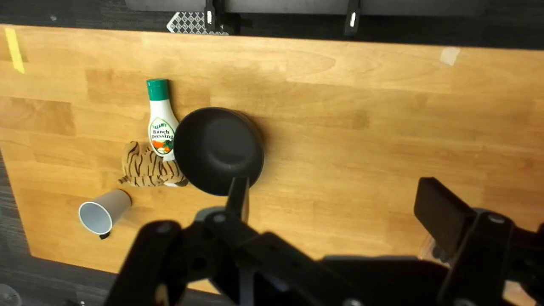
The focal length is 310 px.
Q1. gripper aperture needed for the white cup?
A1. Approximately 7.1 cm

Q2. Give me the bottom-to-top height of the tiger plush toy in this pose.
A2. Approximately 9.1 cm

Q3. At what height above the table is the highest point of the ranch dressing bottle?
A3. Approximately 4.7 cm

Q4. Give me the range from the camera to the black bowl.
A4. Approximately 62.3 cm

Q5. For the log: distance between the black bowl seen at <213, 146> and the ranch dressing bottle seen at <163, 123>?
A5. Approximately 10.4 cm

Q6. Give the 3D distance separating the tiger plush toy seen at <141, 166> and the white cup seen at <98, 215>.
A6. Approximately 19.5 cm

